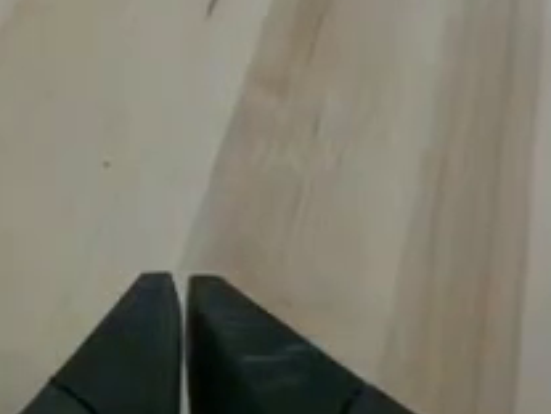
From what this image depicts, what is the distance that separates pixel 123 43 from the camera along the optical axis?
0.15m

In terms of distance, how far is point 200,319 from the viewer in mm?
92

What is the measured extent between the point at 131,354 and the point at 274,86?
0.324 feet

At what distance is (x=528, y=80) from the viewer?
222 mm

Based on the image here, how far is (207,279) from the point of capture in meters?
0.11

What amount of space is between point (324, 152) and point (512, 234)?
0.05m

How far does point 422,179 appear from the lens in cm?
18.8

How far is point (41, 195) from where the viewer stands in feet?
0.44

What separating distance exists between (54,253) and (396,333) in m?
0.07

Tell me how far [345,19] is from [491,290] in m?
0.06

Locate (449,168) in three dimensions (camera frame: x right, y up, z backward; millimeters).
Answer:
(36, 9, -194)

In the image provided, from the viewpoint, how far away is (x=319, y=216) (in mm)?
167

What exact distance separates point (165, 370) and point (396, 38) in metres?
0.14

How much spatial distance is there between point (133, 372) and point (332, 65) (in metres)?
0.12

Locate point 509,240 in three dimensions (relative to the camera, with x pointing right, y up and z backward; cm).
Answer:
(4.9, -0.7, -19.9)

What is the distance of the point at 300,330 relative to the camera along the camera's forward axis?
0.16m

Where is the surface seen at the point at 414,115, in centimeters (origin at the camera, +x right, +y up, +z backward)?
(2.9, 2.0, -19.3)

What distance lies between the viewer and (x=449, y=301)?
18.1cm
